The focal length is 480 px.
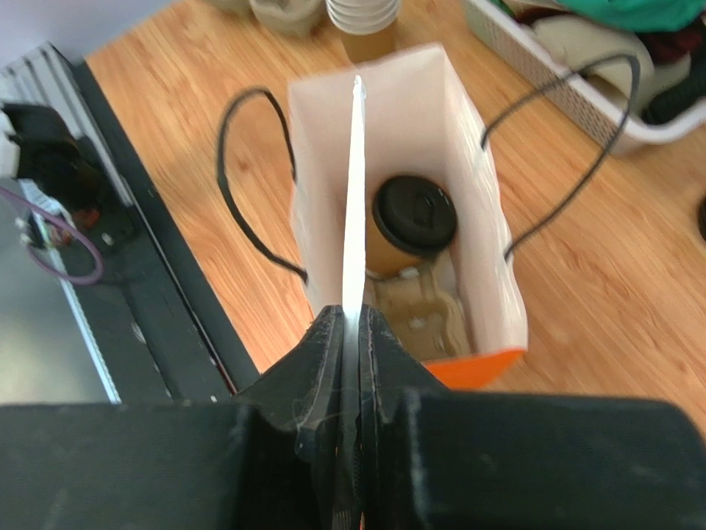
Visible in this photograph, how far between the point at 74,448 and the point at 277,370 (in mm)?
62

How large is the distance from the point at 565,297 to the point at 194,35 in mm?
651

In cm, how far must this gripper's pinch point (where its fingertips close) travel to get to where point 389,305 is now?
36.2

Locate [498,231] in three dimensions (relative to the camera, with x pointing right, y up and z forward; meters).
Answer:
(0.090, 0.021, 0.296)

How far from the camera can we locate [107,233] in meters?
0.62

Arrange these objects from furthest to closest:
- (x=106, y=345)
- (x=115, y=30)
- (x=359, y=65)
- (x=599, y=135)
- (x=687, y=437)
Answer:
(x=115, y=30) → (x=359, y=65) → (x=106, y=345) → (x=599, y=135) → (x=687, y=437)

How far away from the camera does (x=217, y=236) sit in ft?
1.99

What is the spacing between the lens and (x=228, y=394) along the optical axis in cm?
53.8

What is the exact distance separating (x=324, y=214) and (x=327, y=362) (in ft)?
0.96

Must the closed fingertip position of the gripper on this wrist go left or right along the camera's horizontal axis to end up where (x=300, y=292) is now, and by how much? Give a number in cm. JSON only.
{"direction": "left", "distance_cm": 6.1}

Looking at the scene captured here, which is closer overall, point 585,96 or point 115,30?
point 585,96

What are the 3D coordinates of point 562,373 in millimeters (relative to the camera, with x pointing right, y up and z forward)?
(217, -113, 492)

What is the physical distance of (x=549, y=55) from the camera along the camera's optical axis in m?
0.48

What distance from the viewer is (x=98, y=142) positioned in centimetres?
68.6

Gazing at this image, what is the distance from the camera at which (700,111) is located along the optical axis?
448mm

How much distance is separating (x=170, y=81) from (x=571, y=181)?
0.58m

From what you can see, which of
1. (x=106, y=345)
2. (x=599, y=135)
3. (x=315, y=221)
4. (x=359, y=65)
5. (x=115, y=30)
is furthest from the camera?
(x=115, y=30)

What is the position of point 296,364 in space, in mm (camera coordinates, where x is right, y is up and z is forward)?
(-12, -20, 97)

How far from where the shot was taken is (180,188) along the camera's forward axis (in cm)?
64.0

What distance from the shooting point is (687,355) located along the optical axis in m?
0.48

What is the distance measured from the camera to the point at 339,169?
0.43 meters

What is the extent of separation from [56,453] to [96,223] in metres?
0.68

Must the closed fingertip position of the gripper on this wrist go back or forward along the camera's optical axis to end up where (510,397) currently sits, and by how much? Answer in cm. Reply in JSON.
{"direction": "back", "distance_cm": 11.5}

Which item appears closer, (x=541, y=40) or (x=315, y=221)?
(x=315, y=221)

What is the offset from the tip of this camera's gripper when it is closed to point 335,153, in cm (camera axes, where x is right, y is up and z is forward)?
(-1.3, 11.2, 25.8)

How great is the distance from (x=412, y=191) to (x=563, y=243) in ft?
0.67

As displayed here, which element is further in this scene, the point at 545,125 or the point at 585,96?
the point at 545,125
